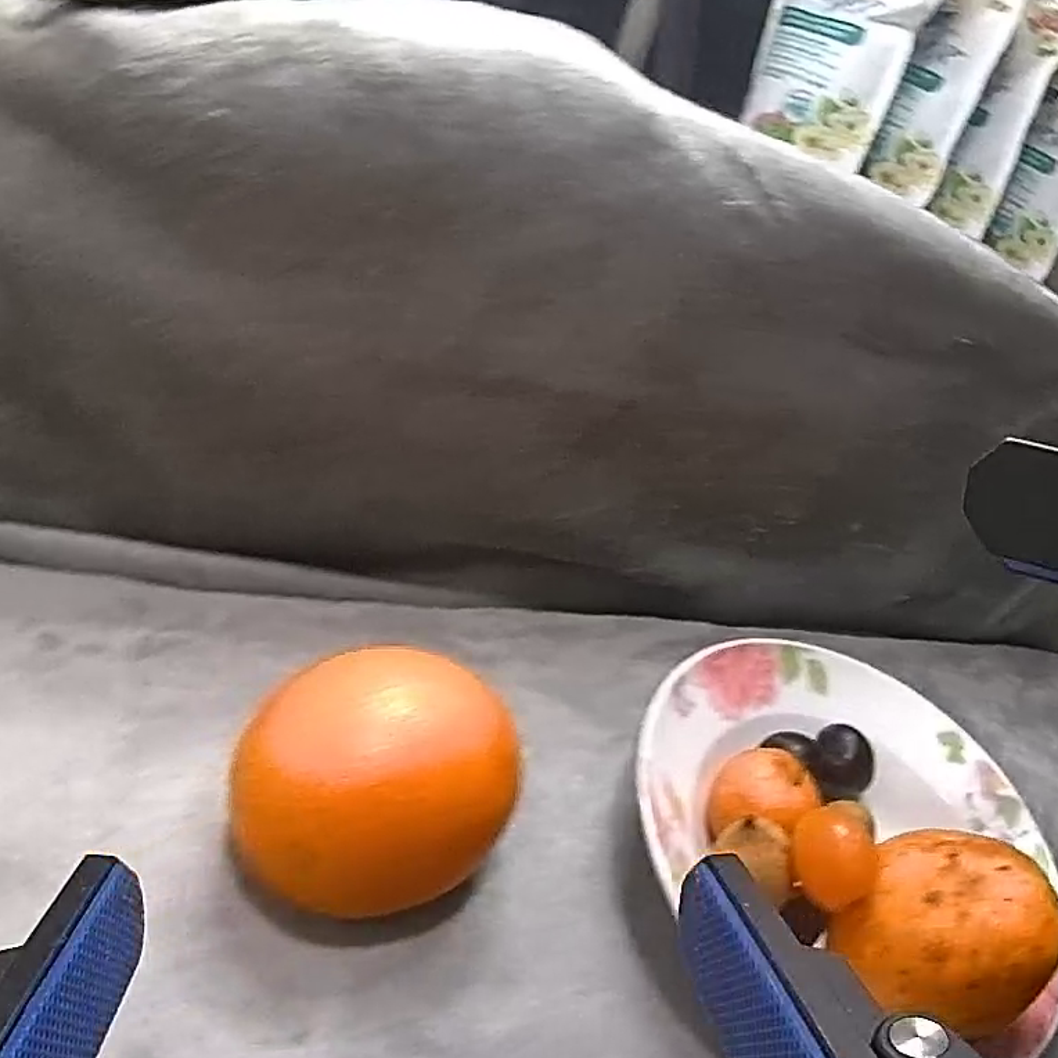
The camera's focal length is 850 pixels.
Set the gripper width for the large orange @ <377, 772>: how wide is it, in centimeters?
7 cm
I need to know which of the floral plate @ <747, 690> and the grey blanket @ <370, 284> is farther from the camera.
the floral plate
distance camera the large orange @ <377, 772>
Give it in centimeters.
19 cm
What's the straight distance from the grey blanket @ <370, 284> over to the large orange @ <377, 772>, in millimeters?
143 mm
